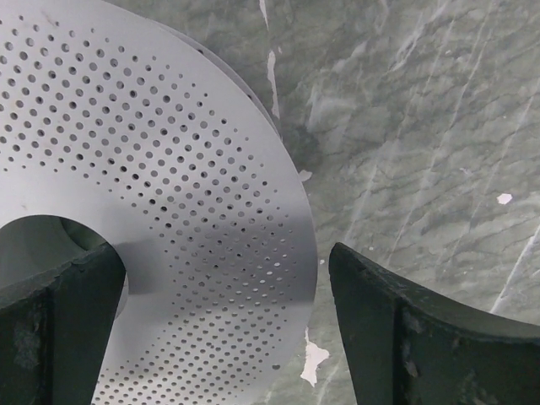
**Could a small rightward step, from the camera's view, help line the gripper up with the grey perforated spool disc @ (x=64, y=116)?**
no

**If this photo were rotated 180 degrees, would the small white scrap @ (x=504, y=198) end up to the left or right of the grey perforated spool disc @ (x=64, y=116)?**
left

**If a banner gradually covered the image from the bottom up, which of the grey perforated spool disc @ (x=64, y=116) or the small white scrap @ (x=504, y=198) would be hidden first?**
the small white scrap

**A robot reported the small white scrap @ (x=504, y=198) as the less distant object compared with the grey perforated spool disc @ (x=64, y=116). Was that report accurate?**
no

